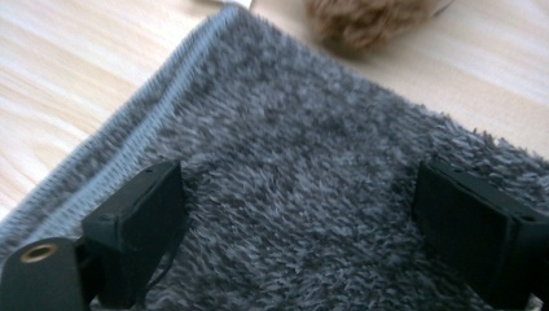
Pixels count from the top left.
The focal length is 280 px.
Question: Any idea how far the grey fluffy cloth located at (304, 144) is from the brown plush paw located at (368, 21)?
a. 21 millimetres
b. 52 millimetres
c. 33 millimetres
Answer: b.

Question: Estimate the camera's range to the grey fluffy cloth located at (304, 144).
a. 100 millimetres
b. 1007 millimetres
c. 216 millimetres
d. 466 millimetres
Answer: a.

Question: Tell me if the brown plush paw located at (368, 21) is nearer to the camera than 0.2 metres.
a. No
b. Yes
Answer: b.

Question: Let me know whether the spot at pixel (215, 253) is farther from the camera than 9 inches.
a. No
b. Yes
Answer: a.

